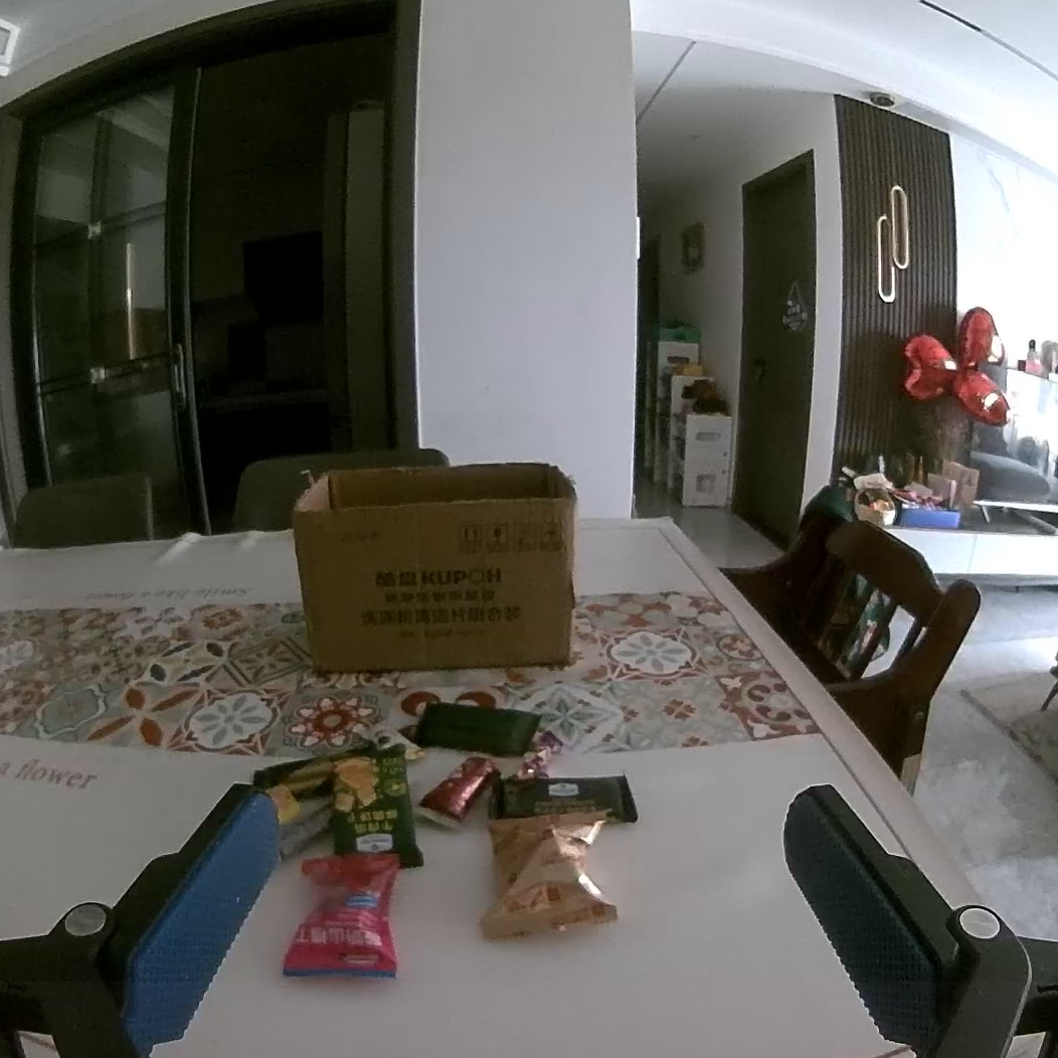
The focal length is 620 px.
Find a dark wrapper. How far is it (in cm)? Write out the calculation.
Position in the image: (563, 798)
Edges: (489, 799), (634, 799)
Apparent size = 634 - 489 = 145 px
Physical size ≈ 9.1 cm
Distance = focal length × physical size / apparent size = 620 × 9.1 / 145 = 38.9 cm
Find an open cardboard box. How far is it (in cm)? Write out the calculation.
Position in the image: (435, 566)
Edges: (298, 571), (573, 565)
Apparent size = √((573 - 298)² + (571 - 565)²) = 275 px
Physical size ≈ 22.8 cm
Distance = focal length × physical size / apparent size = 620 × 22.8 / 275 = 51.4 cm
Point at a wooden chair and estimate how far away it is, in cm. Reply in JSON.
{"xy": [866, 637], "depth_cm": 73.1}
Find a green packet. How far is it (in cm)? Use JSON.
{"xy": [373, 806], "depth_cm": 34.7}
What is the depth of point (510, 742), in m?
0.429
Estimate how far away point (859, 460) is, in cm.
250.6
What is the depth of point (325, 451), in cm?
180.5
